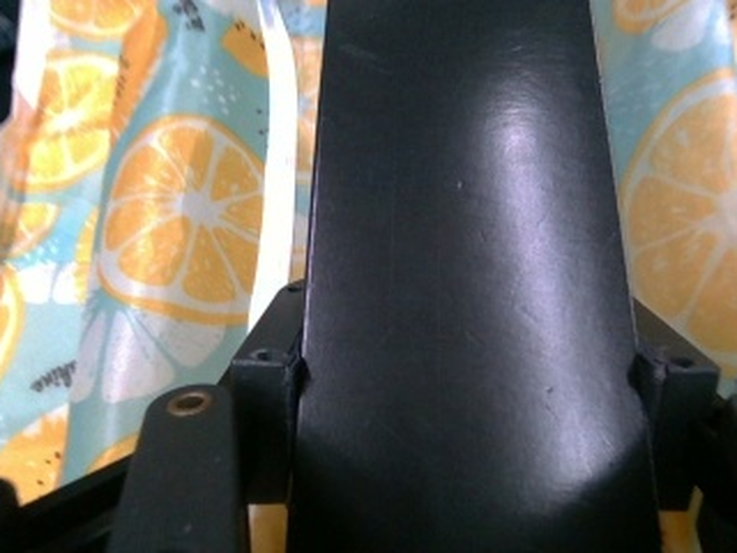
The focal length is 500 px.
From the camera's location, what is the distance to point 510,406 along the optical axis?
2.83 inches

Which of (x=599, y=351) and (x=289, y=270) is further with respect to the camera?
(x=289, y=270)

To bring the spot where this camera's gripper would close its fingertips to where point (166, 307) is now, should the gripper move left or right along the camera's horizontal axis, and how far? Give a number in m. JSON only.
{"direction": "left", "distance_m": 0.060}

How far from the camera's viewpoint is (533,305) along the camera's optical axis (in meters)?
0.076

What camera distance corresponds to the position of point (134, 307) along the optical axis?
0.112m

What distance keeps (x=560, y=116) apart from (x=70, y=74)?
0.500ft

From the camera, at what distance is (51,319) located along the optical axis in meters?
0.139

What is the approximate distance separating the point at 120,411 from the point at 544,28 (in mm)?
107

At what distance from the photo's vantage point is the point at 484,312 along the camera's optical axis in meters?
0.076

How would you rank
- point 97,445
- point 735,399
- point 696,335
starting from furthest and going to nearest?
1. point 696,335
2. point 97,445
3. point 735,399

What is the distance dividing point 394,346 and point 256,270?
0.065 meters

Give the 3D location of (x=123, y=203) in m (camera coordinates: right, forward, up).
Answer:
(-0.056, 0.119, 0.017)

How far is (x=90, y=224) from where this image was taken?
0.146 m

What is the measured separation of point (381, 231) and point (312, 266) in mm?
12

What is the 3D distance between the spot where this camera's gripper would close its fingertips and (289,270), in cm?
4.1

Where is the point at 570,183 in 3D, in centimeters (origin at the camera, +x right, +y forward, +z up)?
(3.4, 8.2, 1.6)

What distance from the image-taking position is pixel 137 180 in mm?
120

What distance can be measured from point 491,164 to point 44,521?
80 mm

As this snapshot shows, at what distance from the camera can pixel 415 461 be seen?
70mm

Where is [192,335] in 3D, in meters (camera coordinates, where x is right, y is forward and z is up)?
(-0.039, 0.115, -0.013)

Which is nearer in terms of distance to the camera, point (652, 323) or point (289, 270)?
point (652, 323)

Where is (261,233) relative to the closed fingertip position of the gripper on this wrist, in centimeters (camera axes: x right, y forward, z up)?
(-4.4, 2.2, 1.8)

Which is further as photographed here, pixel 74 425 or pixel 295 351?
pixel 74 425

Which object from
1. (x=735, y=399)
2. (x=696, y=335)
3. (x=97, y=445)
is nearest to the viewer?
(x=735, y=399)

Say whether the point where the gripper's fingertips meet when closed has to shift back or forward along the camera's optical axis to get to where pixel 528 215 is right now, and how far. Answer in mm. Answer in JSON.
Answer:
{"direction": "back", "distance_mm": 31}

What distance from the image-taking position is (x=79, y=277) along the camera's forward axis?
5.56 inches
